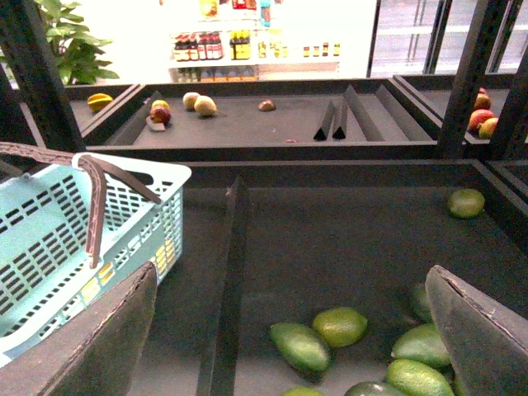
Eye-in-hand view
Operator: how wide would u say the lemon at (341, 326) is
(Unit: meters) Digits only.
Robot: 0.066
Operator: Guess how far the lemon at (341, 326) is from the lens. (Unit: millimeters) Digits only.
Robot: 490
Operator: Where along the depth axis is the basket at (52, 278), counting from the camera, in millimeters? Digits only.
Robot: 621
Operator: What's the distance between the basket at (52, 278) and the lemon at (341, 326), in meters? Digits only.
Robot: 0.538
